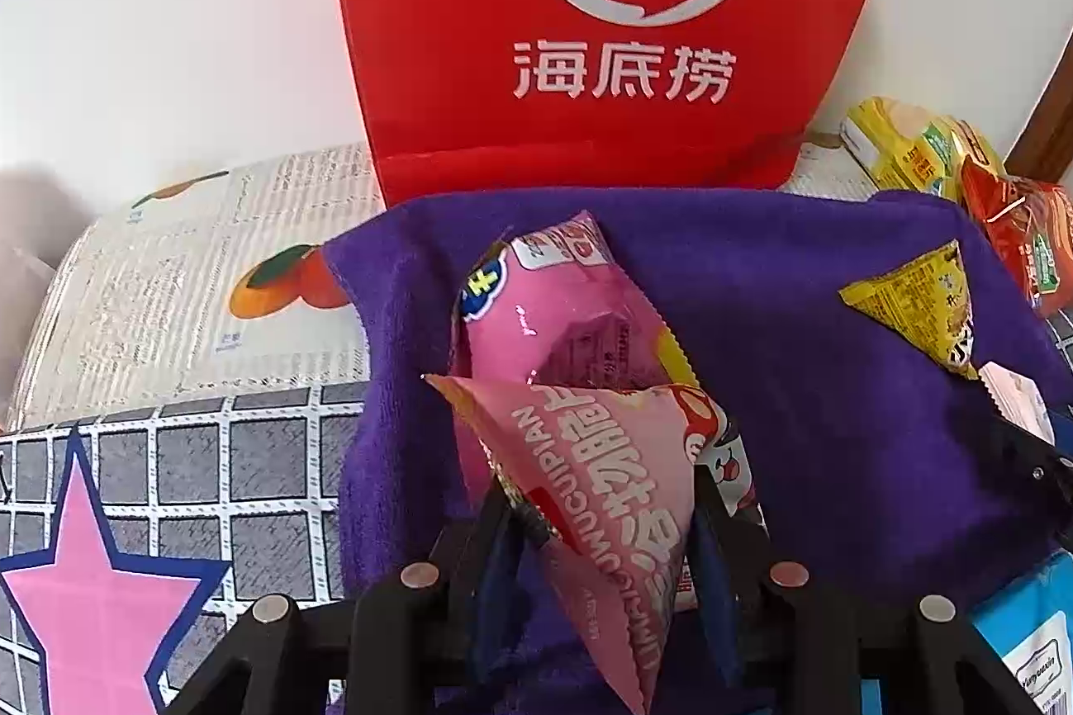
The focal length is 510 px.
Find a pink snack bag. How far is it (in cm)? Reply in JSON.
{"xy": [603, 463], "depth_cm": 9.9}
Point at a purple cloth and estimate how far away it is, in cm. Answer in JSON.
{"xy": [879, 490], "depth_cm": 18.9}
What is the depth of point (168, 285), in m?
0.208
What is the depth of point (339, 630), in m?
0.065
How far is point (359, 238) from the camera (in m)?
0.193
